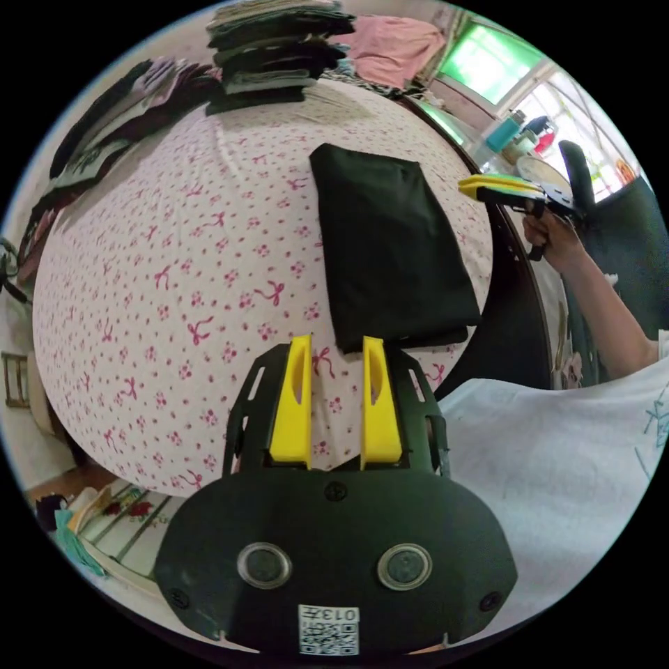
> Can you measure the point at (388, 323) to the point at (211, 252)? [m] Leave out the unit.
0.215
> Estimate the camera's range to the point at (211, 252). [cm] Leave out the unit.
18.7
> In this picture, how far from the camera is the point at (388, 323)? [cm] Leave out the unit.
19.7
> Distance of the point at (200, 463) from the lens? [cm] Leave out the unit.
15.7
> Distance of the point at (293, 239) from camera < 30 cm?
yes
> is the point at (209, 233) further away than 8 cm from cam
yes
